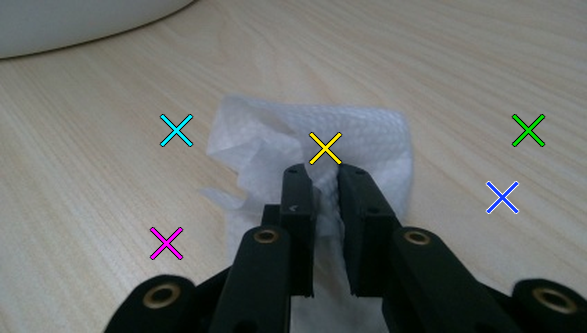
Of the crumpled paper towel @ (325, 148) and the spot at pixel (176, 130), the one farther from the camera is the spot at pixel (176, 130).
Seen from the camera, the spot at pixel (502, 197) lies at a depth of 12 centimeters.
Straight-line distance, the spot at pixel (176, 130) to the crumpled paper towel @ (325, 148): 7 centimeters.
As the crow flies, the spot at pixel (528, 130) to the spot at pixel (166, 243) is 16 centimeters.
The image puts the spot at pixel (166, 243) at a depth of 11 centimeters.
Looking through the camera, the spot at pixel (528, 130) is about 13 centimeters away.
